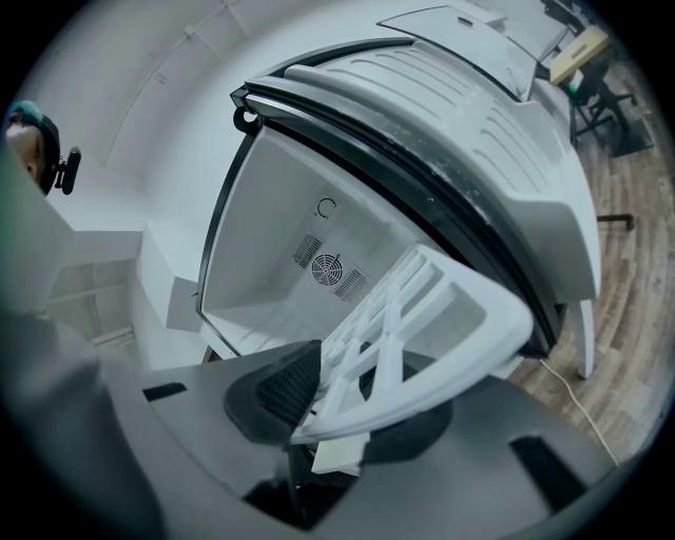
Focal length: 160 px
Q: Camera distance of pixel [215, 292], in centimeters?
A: 27.1cm
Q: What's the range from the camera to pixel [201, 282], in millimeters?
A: 242mm
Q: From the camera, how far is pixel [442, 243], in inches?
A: 5.0in
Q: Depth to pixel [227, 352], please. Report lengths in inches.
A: 27.4in
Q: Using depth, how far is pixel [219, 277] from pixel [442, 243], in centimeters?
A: 34.5cm
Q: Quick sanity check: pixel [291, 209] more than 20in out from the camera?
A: no
